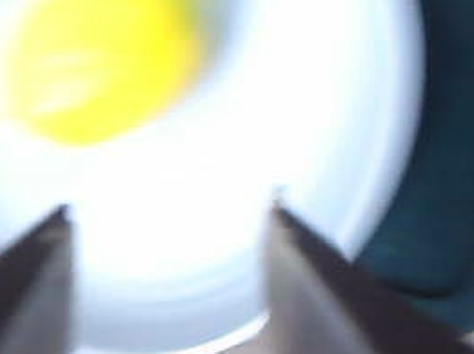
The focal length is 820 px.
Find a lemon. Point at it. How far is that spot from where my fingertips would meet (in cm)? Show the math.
Where the fingertips would meet: pixel (177, 262), depth ≈ 12.3 cm
Lemon: pixel (109, 42), depth ≈ 24.7 cm
Forward = object depth − fingertip depth = 24.7 − 12.3 = 12.4 cm
Right of the fingertips ≈ -1.9 cm
Down from the fingertips ≈ -3.7 cm
Total distance = √(forward² + right² + down²) = √(12.4² + (-1.9)² + (-3.7)²) = 13.1 cm
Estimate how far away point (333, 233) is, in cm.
24.6
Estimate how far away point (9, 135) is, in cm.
31.2
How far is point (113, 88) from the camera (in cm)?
24.8
